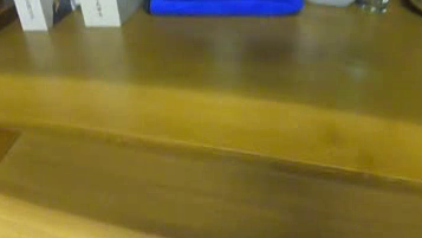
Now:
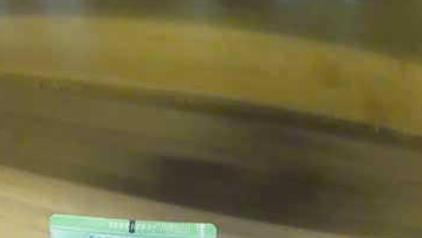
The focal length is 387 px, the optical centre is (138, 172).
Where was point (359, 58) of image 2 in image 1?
[358, 119]
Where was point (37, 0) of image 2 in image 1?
[87, 63]
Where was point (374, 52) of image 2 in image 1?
[371, 114]
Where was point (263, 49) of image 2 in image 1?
[280, 114]
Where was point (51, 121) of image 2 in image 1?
[96, 170]
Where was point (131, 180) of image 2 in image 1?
[167, 225]
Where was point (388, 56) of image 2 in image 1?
[382, 116]
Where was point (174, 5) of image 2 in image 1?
[210, 76]
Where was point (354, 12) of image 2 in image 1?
[357, 79]
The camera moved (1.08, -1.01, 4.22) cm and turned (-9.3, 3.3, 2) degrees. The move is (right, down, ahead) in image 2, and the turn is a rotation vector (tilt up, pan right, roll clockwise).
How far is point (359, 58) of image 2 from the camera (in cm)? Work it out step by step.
In image 1: (358, 119)
Lens distortion: too large to triangulate
Depth by eye ~ 14.9 cm
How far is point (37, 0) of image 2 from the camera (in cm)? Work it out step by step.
In image 1: (87, 63)
Lens distortion: too large to triangulate
Depth by eye ~ 20.7 cm
